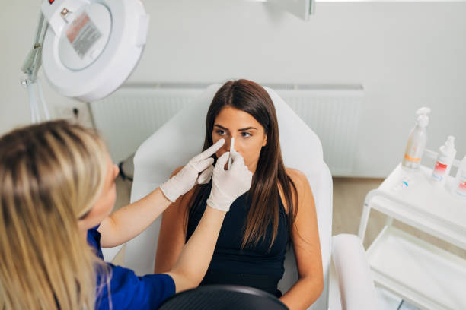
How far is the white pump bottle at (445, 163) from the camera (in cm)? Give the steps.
Edge pixels: (453, 135), (438, 184)
Physical span ≈ 20.6 cm
Apparent span = √((453 − 438)² + (184 − 135)²) = 51 px
Focal length ≈ 340 px
Distance = focal length × physical span / apparent span = 340 × 20.6 / 51 = 137.3 cm
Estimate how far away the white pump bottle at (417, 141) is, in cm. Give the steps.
Edge pixels: (426, 107), (410, 168)
Physical span ≈ 26.8 cm
Apparent span = √((426 − 410)² + (168 − 107)²) = 63 px
Distance = focal length × physical span / apparent span = 340 × 26.8 / 63 = 144.6 cm
